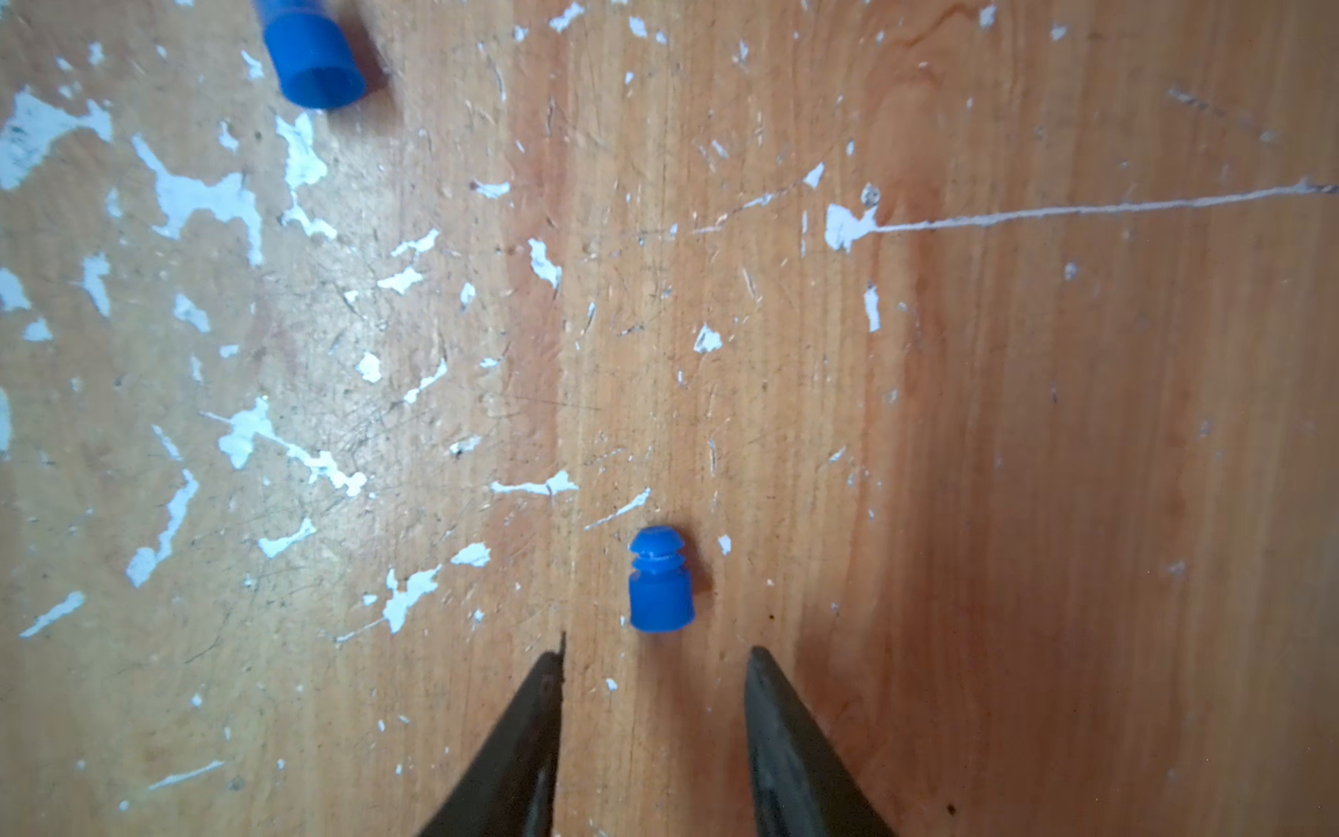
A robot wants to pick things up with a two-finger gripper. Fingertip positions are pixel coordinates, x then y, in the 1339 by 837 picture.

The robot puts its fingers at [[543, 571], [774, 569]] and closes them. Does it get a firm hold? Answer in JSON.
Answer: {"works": true}

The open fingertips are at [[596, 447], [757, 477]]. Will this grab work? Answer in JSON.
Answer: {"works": false, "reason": "misses"}

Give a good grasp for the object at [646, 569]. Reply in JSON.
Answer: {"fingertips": [[587, 571], [729, 564]]}

